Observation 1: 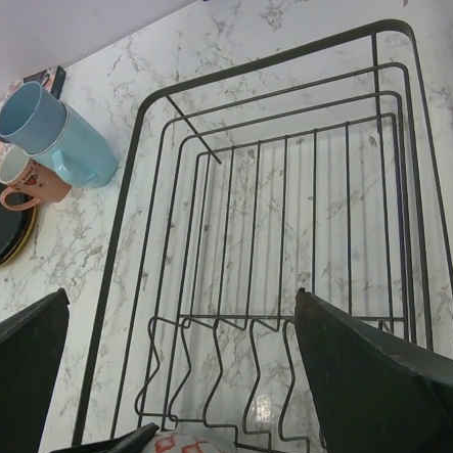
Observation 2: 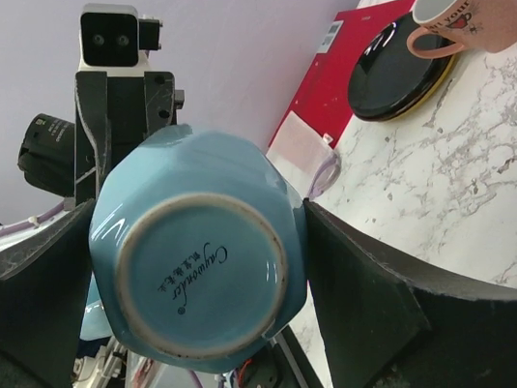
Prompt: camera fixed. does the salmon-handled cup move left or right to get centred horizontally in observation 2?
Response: Left

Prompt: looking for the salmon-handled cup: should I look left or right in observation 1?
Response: Left

